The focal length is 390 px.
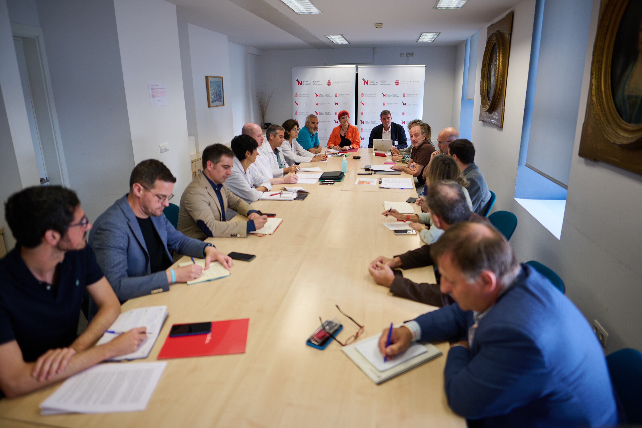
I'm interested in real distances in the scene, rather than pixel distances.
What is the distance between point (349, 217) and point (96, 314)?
200cm

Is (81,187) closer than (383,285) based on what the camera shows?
No

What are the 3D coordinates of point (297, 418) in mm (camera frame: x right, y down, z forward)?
(-76, 658, 1246)

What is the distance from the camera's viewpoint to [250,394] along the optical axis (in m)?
1.35

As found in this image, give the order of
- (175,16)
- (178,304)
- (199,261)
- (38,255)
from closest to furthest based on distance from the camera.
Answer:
(38,255), (178,304), (199,261), (175,16)

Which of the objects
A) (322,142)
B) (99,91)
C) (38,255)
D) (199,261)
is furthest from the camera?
(322,142)

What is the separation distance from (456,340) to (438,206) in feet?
2.45

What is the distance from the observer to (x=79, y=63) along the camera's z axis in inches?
158

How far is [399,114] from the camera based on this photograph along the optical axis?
9.45 meters

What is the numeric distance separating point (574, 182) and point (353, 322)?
2224 mm

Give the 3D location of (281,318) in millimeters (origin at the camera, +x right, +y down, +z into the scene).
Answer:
(-185, 484, 1790)

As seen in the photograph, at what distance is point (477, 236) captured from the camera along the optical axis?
119 centimetres

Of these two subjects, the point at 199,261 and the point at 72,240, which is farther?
the point at 199,261

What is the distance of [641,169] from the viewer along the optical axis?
206cm

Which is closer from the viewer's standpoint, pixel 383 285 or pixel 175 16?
pixel 383 285

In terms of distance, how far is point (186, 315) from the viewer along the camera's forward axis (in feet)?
5.99

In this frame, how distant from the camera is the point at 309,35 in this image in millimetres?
7641

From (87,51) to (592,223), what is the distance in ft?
15.6

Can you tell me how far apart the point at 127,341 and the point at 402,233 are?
6.38 feet

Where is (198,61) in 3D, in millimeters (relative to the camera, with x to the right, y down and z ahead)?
(-2147, -2674, 6789)

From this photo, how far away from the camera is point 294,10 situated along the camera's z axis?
5.16 metres

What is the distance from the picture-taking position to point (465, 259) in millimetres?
1176

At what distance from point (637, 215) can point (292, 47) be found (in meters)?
9.39
